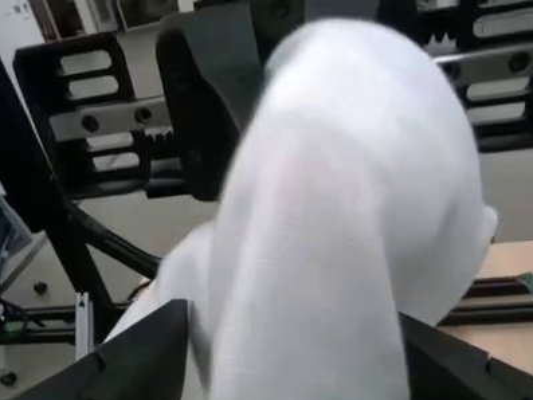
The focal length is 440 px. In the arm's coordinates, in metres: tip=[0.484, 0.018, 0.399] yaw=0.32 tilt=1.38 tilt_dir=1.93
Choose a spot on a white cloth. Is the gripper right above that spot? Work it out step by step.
White cloth: at (343, 242)
Going straight down, the gripper lands at: (277, 318)
Offset right in the image ~ 0.015 m
Offset up in the image ~ -0.016 m (measured parallel to the ground, though from here the point appears above the landing spot)
Image right, in the arm's axes = (cos(yaw), sin(yaw)) = (cos(0.32), sin(0.32)) = (0.949, 0.315)
Image up, in the arm's axes = (-sin(yaw), cos(yaw)) = (-0.315, 0.949)
Move = offset right * image right + offset up * image up = 0.015 * (0.949, 0.315) + (-0.016) * (-0.315, 0.949) = (0.019, -0.010) m
New position = tip + move = (0.484, 0.018) + (0.019, -0.010) = (0.503, 0.008) m
Length of the move = sqrt(0.019**2 + (-0.010)**2) = 0.021 m
Lined up (within 0.02 m)? 0.021 >= 0.02, so no
